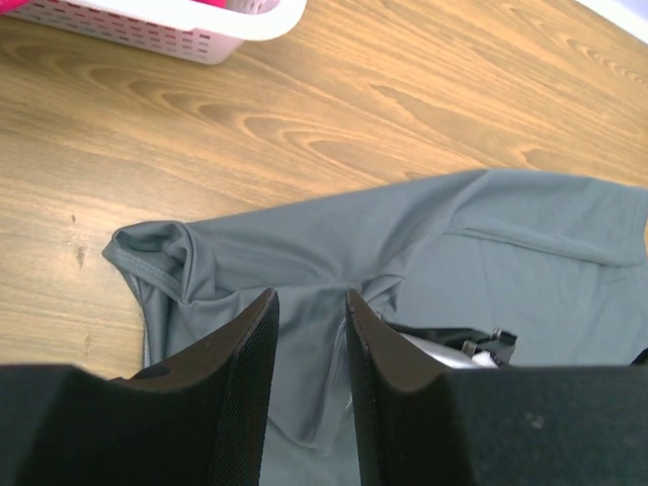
Going 34 cm along the direction the fingers point: short of the white plastic basket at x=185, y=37 still? Yes or no?

no

If we only count the gripper's forward direction, how far is the grey cloth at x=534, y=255 from the fingertips? Tell me briefly.

Around 17.9 cm to go.

Would you say the grey cloth is left or right of the gripper? Tell me briefly.

Pretty sure it's right.

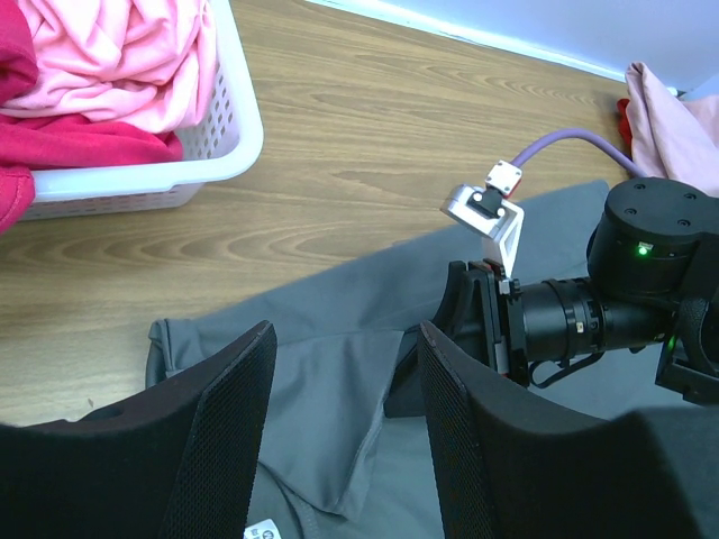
Going 7 cm along the direction the fingers point: short of the white plastic basket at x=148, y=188 still? Yes or no?

yes

If we only count the gripper's forward direction, how far is the grey cloth at x=345, y=466 from the fingertips? Tell me briefly.

Around 1.6 cm to go.

Would you say the white plastic basket is left or right of the gripper? Tell me briefly.

Pretty sure it's left.

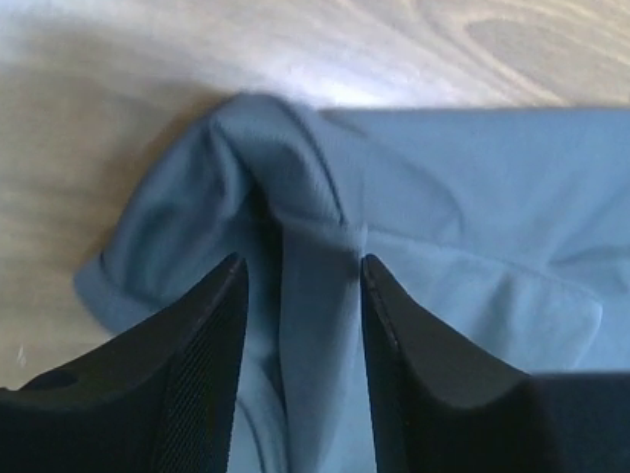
Going 3 cm along the direction the fingers point: short of the grey cloth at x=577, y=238 still? Yes or no?

yes

Would you say the grey cloth is left or right of the gripper? Tell me briefly.

Pretty sure it's right.

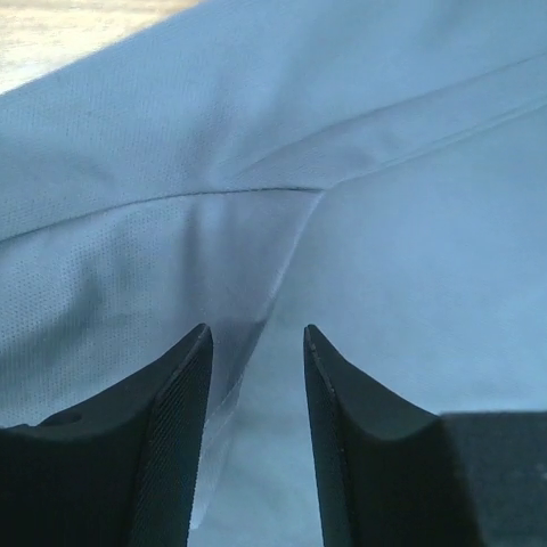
Going 5.2 cm along the direction the fingers point: short of the grey cloth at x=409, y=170 still? Yes or no?

yes

Would you say the grey cloth is left or right of the gripper? Tell me briefly.

Pretty sure it's right.

